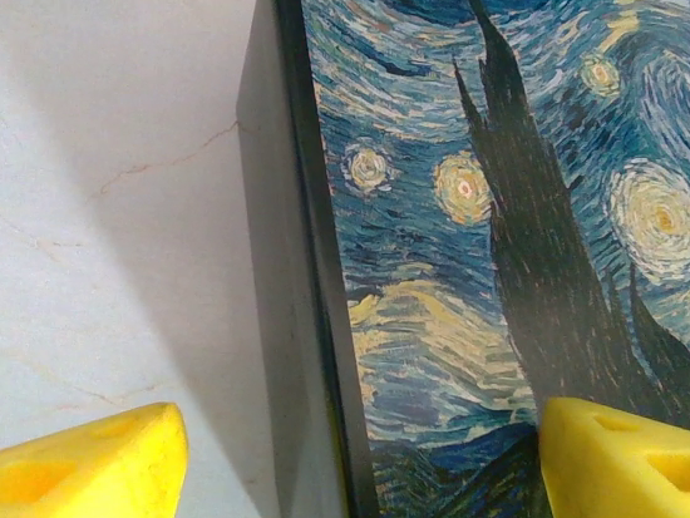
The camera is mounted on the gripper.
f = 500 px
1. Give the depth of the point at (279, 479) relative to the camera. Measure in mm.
The point at (279, 479) sits about 155 millimetres away.
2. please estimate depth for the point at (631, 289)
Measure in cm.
Estimated at 11.2 centimetres.
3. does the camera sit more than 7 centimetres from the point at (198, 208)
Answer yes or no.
Yes.
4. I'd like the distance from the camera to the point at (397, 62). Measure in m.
The depth is 0.107 metres.
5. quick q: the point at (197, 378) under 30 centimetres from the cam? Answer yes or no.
Yes.
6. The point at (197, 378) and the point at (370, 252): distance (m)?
Around 0.089 metres, point to point.
